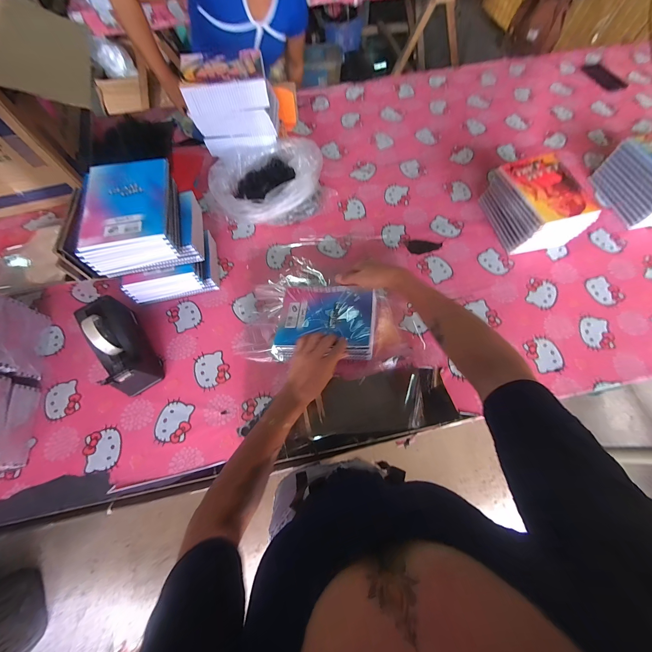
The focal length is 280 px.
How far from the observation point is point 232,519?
36.7cm

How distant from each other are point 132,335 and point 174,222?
0.264 m

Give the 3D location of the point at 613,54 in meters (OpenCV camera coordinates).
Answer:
(1.178, -1.110, 1.136)

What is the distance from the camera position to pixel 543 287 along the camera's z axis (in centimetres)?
69.9

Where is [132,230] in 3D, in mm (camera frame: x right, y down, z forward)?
(-345, -171, 493)

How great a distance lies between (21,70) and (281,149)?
0.729 m

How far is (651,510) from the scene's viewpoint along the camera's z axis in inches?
8.38

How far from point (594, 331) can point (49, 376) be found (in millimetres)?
1264

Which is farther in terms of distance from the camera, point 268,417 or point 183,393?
point 183,393

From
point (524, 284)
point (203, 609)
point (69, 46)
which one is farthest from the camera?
point (69, 46)

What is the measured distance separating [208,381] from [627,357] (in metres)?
0.940

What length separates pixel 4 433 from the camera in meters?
0.537

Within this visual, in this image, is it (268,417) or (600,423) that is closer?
(268,417)

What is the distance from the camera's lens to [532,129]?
951 millimetres

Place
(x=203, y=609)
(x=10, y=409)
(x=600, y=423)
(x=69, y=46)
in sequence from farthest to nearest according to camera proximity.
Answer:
(x=600, y=423), (x=69, y=46), (x=10, y=409), (x=203, y=609)

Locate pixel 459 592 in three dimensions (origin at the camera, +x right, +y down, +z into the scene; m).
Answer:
(0.092, 0.184, 0.192)

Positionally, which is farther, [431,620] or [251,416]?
[251,416]

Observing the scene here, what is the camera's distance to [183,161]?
3.018 feet

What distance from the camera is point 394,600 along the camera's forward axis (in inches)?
7.82

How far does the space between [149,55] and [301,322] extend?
996mm

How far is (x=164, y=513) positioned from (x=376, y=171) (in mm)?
1723

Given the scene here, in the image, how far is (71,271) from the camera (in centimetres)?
67.8

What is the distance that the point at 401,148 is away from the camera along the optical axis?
91.7 cm
